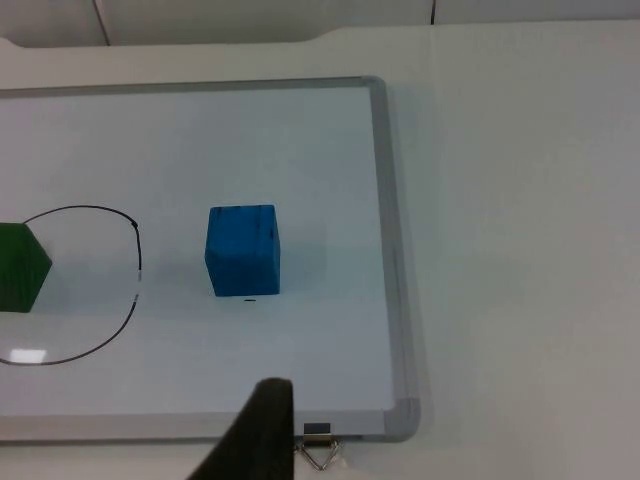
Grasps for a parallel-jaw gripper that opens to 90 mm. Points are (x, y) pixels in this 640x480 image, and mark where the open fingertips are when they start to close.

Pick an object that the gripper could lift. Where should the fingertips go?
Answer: [[199, 257], [292, 254]]

